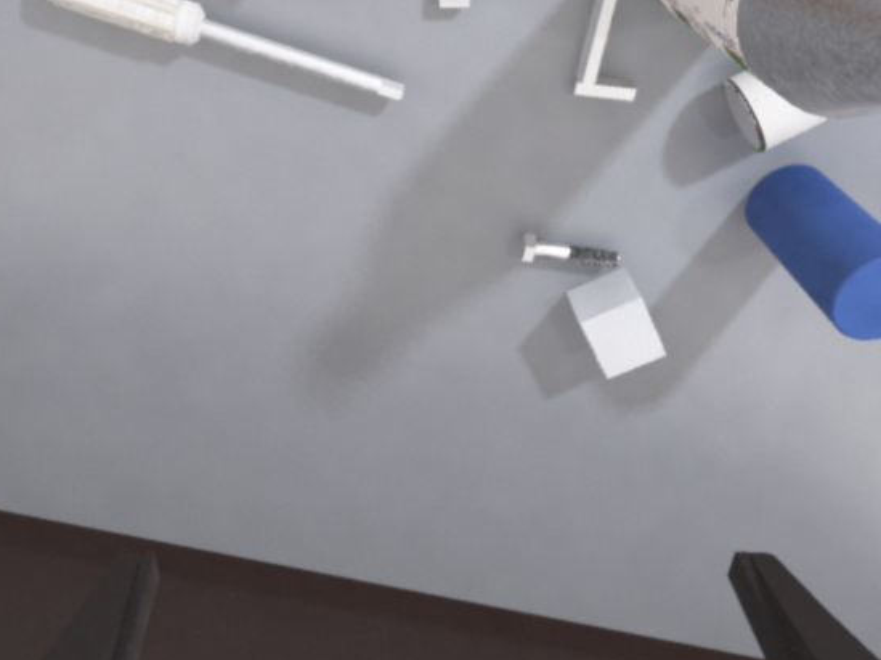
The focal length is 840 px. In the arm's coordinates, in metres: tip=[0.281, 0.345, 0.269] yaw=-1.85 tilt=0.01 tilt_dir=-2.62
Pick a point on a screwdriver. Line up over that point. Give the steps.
Screwdriver: pixel (182, 21)
Going straight down, the gripper lands at: (385, 33)
Offset right in the picture ≈ -0.078 m
Offset up in the picture ≈ 0.009 m
Picture right, in the arm's axes = (cos(yaw), sin(yaw)) = (cos(-1.85), sin(-1.85)) = (-0.276, -0.961)
Picture up, in the arm's axes = (-sin(yaw), cos(yaw)) = (0.961, -0.276)
Move = offset right × picture right + offset up × picture up = -0.078 × (-0.276, -0.961) + 0.009 × (0.961, -0.276) = (0.030, 0.072) m
New position = tip + move = (0.281, 0.345) + (0.030, 0.072) = (0.311, 0.417) m
Distance to move = √(0.030² + 0.072²) = 0.078 m
Lined up before moving (within 0.02 m)? 0.078 ≥ 0.02, so no
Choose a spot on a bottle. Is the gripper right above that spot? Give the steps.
Bottle: pixel (779, 2)
Going straight down, the gripper lands at: (385, 33)
Offset right in the picture ≈ 0.098 m
Offset up in the picture ≈ 0.039 m
Picture right, in the arm's axes = (cos(yaw), sin(yaw)) = (cos(-1.85), sin(-1.85)) = (-0.276, -0.961)
Picture up, in the arm's axes = (-sin(yaw), cos(yaw)) = (0.961, -0.276)
Move = offset right × picture right + offset up × picture up = 0.098 × (-0.276, -0.961) + 0.039 × (0.961, -0.276) = (0.010, -0.105) m
New position = tip + move = (0.281, 0.345) + (0.010, -0.105) = (0.291, 0.240) m
Distance to move = √(0.010² + (-0.105)²) = 0.105 m
Lined up (within 0.02 m)? 0.105 ≥ 0.02, so no
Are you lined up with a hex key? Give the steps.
Hex key: pixel (602, 29)
Going straight down, the gripper lands at: (385, 33)
Offset right in the picture ≈ 0.086 m
Offset up in the picture ≈ 0.003 m
Picture right, in the arm's axes = (cos(yaw), sin(yaw)) = (cos(-1.85), sin(-1.85)) = (-0.276, -0.961)
Picture up, in the arm's axes = (-sin(yaw), cos(yaw)) = (0.961, -0.276)
Move = offset right × picture right + offset up × picture up = 0.086 × (-0.276, -0.961) + 0.003 × (0.961, -0.276) = (-0.021, -0.083) m
New position = tip + move = (0.281, 0.345) + (-0.021, -0.083) = (0.260, 0.262) m
Distance to move = √((-0.021)² + (-0.083)²) = 0.086 m
Lined up (within 0.02 m)? 0.086 ≥ 0.02, so no
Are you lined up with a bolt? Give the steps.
Bolt: pixel (564, 252)
Going straight down, the gripper lands at: (385, 33)
Offset right in the picture ≈ 0.082 m
Offset up in the picture ≈ -0.097 m
Picture right, in the arm's axes = (cos(yaw), sin(yaw)) = (cos(-1.85), sin(-1.85)) = (-0.276, -0.961)
Picture up, in the arm's axes = (-sin(yaw), cos(yaw)) = (0.961, -0.276)
Move = offset right × picture right + offset up × picture up = 0.082 × (-0.276, -0.961) + (-0.097) × (0.961, -0.276) = (-0.116, -0.052) m
New position = tip + move = (0.281, 0.345) + (-0.116, -0.052) = (0.165, 0.293) m
Distance to move = √((-0.116)² + (-0.052)²) = 0.127 m
Lined up (within 0.02 m)? 0.127 ≥ 0.02, so no
